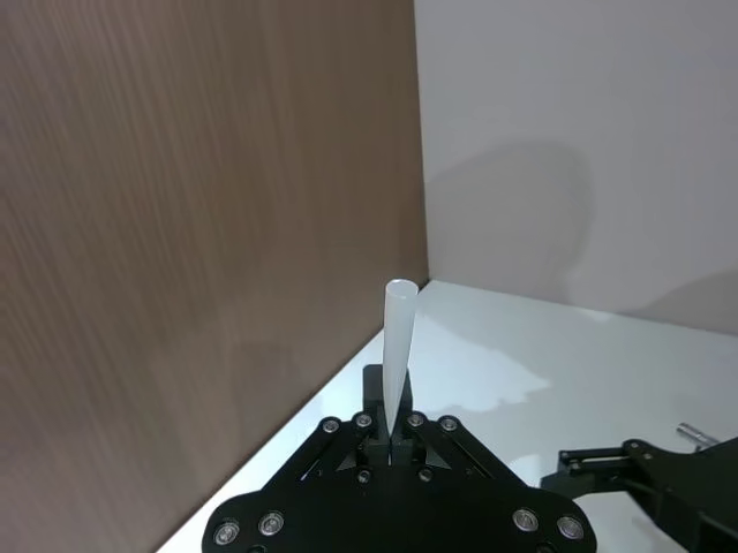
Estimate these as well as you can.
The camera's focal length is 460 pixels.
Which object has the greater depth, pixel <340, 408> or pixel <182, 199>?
pixel <340, 408>
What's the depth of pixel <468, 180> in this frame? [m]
0.736
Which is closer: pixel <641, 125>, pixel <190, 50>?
pixel <190, 50>
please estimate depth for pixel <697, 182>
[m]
0.565
